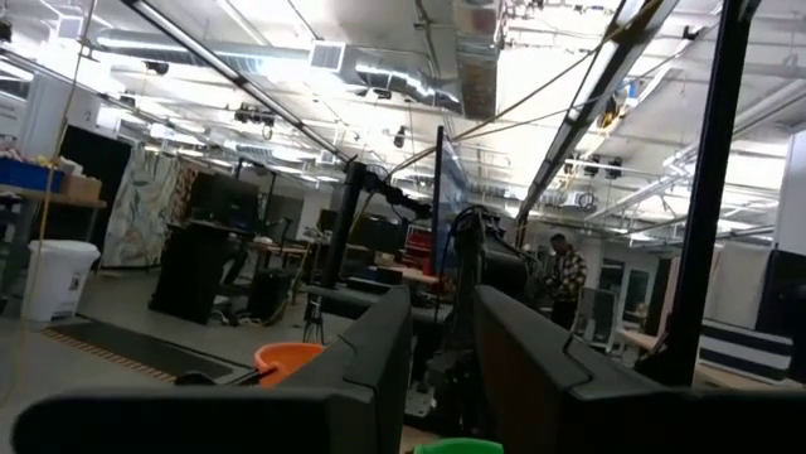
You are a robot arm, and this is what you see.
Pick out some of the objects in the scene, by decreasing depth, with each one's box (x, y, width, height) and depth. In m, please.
- black monitor: [209, 174, 50, 57]; 4.558 m
- cardboard box: [62, 175, 40, 26]; 3.573 m
- white plastic bin: [21, 240, 78, 82]; 3.275 m
- blue storage bin: [0, 158, 64, 35]; 3.176 m

